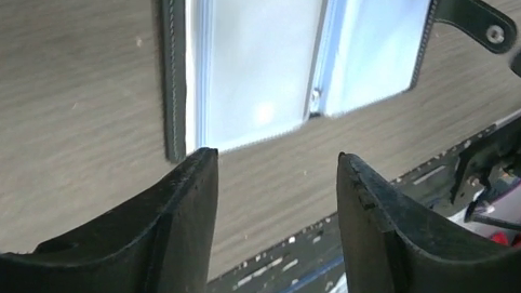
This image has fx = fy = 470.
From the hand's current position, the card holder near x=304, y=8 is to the right.
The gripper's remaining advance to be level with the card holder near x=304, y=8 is 7.3 cm.
